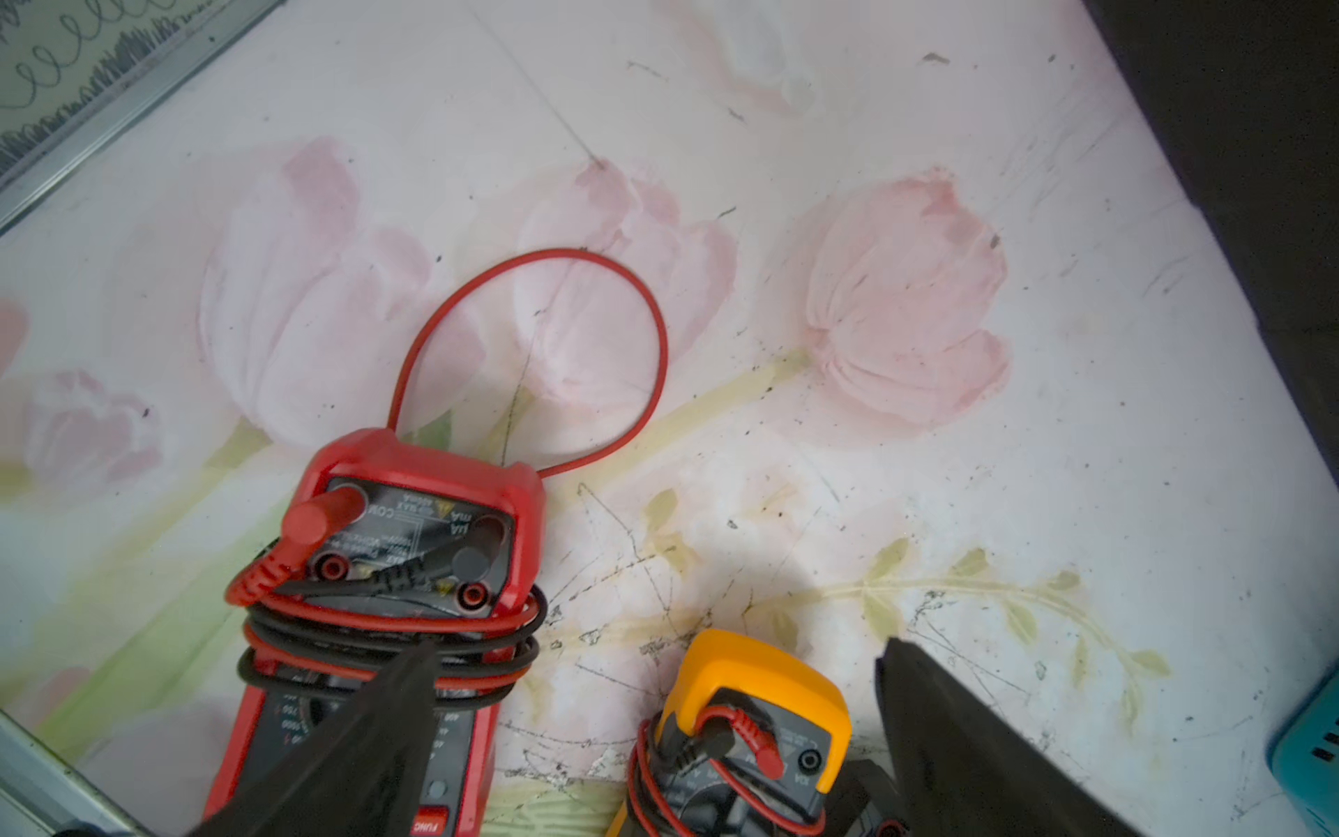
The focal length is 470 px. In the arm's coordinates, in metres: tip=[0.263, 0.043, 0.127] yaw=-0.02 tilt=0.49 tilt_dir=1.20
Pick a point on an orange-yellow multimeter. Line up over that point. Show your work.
Orange-yellow multimeter: at (741, 748)
Spot straight below the gripper: (615, 527)
Gap right in the picture ≈ 0.042 m
Gap up in the picture ≈ -0.068 m
Picture right, in the arm's axes = (cos(yaw), sin(yaw)) = (cos(-0.02), sin(-0.02)) = (1.000, -0.020)
Picture up, in the arm's axes = (-sin(yaw), cos(yaw)) = (0.020, 1.000)
Move = gap right × picture right + gap up × picture up = 0.042 × (1.000, -0.020) + (-0.068) × (0.020, 1.000) = (0.041, -0.069) m
Target = tip + move = (0.263, 0.043) + (0.041, -0.069) = (0.304, -0.026) m
Length of the move = √(0.041² + (-0.069)²) = 0.080 m
Lined up already (within 0.02 m)? 0.080 ≥ 0.02, so no
